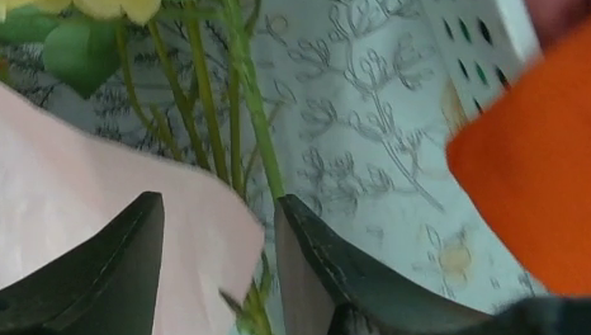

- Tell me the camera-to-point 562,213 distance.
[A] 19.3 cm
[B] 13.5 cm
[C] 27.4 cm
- [B] 13.5 cm
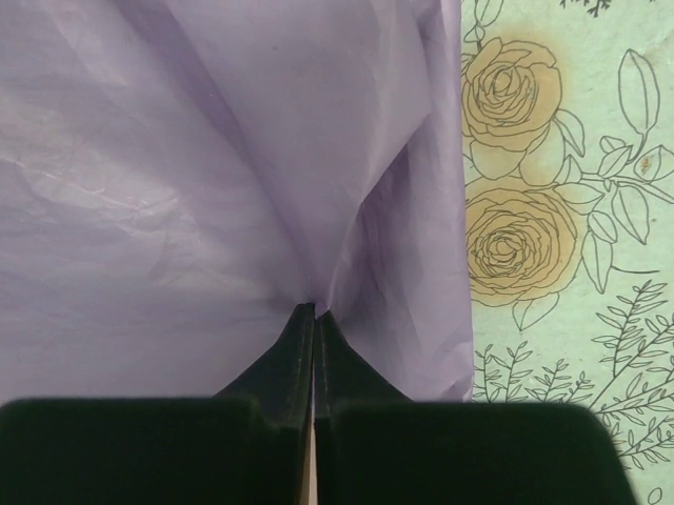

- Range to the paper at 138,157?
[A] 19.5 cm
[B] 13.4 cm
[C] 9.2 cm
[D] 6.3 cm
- [B] 13.4 cm
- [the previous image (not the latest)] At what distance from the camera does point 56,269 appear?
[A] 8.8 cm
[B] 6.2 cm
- [A] 8.8 cm
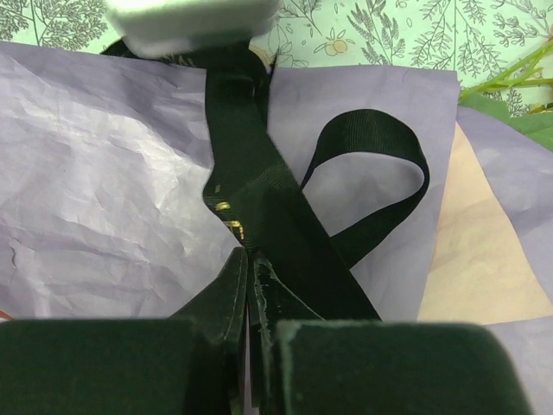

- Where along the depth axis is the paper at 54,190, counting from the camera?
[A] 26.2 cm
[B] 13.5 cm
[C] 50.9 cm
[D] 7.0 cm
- [B] 13.5 cm
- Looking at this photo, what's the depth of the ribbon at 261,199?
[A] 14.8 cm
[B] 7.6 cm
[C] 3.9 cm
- [A] 14.8 cm
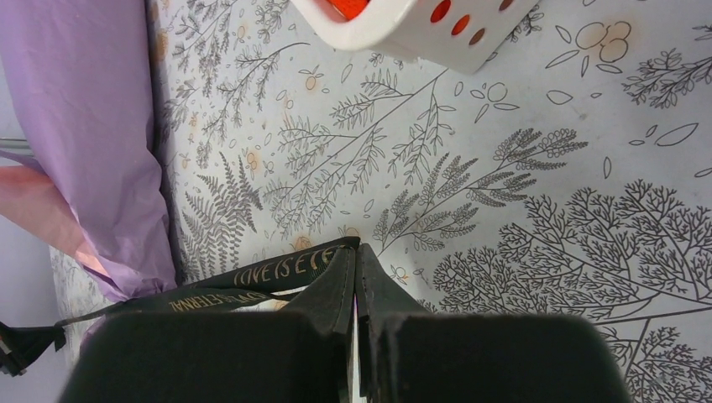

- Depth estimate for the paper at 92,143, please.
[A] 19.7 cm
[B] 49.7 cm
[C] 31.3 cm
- [C] 31.3 cm
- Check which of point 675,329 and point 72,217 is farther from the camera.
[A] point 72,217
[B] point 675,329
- [A] point 72,217
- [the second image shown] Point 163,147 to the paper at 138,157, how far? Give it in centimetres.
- 0.9 cm.
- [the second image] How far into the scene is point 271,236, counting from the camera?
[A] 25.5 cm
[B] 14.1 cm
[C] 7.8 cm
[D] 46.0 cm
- [B] 14.1 cm
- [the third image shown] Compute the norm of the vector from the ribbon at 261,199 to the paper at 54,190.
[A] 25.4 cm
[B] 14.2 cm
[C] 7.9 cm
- [C] 7.9 cm
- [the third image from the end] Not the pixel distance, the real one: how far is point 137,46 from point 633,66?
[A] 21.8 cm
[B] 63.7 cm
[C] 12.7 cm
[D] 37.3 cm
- [C] 12.7 cm
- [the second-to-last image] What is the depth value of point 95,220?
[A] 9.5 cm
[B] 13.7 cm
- [B] 13.7 cm
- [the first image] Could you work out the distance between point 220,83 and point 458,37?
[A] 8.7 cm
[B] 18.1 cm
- [A] 8.7 cm
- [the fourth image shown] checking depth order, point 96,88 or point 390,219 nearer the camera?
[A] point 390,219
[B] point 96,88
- [A] point 390,219
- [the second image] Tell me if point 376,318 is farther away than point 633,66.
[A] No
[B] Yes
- [B] Yes
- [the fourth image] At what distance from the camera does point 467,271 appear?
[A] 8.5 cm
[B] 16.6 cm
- [B] 16.6 cm
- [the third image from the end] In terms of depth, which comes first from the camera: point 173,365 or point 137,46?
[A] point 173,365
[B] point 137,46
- [B] point 137,46
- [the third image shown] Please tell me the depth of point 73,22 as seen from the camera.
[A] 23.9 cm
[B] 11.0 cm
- [A] 23.9 cm
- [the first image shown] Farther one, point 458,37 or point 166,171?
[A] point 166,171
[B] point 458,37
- [A] point 166,171
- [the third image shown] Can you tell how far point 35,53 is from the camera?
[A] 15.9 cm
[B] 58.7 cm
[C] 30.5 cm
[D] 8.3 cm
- [A] 15.9 cm
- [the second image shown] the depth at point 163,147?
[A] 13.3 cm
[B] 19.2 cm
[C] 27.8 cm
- [A] 13.3 cm
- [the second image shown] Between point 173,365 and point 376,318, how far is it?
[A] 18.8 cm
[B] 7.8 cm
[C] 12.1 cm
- [B] 7.8 cm
